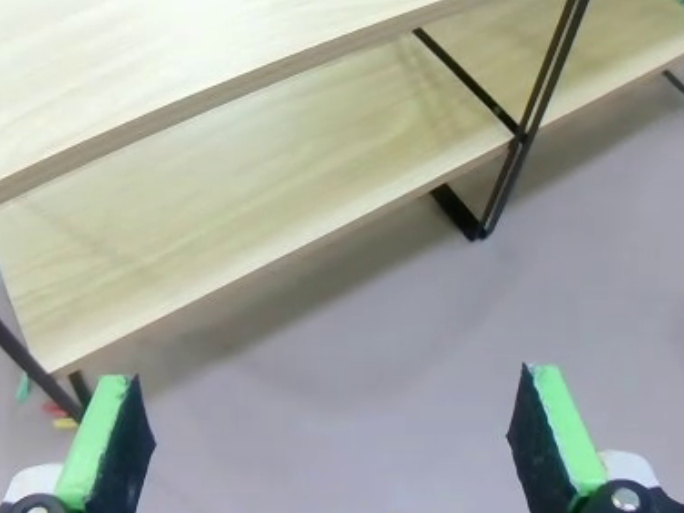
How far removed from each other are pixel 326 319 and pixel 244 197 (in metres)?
0.172

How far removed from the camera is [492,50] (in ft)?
1.887

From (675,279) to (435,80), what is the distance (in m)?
0.346

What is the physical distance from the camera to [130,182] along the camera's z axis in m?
0.487

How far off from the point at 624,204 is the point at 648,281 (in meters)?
0.097

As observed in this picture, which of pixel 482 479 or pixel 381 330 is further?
pixel 381 330

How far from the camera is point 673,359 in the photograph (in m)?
0.603

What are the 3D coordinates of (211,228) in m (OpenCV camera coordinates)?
(-0.094, -0.020, 0.471)

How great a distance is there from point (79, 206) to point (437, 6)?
303 millimetres

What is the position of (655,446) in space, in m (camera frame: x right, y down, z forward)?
(0.296, 0.183, 0.558)

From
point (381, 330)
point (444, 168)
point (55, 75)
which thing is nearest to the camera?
point (55, 75)

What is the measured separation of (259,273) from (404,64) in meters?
0.236

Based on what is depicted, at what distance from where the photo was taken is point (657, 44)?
23.51 inches

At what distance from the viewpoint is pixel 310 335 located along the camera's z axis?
602mm

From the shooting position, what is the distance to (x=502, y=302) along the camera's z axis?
0.628m

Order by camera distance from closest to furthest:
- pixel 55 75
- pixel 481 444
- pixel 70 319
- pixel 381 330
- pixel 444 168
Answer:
pixel 55 75, pixel 70 319, pixel 444 168, pixel 481 444, pixel 381 330

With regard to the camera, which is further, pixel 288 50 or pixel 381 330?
pixel 381 330

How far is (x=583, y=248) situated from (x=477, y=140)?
221mm

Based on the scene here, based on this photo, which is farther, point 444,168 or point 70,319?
point 444,168

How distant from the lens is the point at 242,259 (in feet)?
1.504

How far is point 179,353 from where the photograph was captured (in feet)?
1.919

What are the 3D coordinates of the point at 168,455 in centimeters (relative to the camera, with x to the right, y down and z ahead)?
(-14.8, 17.3, 53.9)

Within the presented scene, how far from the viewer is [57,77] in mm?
295
